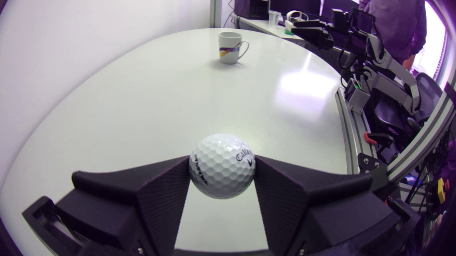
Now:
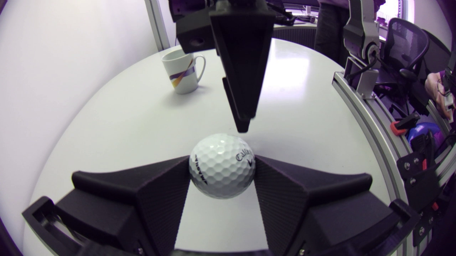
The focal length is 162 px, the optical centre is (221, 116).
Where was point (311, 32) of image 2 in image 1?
[345, 58]
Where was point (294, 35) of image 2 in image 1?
[329, 54]
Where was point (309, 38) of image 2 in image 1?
[341, 62]
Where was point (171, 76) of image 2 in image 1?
[220, 48]
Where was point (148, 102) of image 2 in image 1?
[196, 61]
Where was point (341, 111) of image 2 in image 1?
[331, 113]
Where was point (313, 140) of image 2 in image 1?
[302, 119]
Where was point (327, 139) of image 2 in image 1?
[312, 122]
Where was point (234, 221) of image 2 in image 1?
hidden
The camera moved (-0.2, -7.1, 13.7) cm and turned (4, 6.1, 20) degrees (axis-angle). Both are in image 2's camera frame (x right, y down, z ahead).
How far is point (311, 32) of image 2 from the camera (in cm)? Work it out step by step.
In image 1: (345, 58)
Lens distortion: too large to triangulate
Estimated depth ≈ 114.8 cm
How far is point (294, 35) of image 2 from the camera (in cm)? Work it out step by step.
In image 1: (329, 54)
Lens distortion: too large to triangulate
Estimated depth ≈ 117.9 cm
